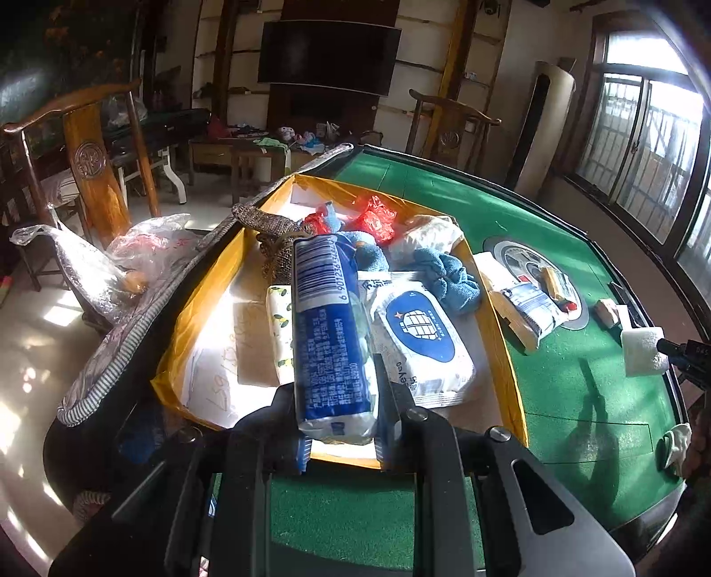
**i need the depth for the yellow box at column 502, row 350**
178 millimetres from the camera.

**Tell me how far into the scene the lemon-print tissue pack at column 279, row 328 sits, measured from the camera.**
Depth: 172 millimetres.

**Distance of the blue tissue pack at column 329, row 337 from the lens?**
The blue tissue pack at column 329, row 337 sits about 86 millimetres away.

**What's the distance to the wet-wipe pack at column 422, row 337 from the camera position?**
Estimated at 185 millimetres.

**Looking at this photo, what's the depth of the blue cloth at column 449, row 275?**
Roughly 235 millimetres.

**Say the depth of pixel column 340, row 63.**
About 1702 millimetres from the camera.

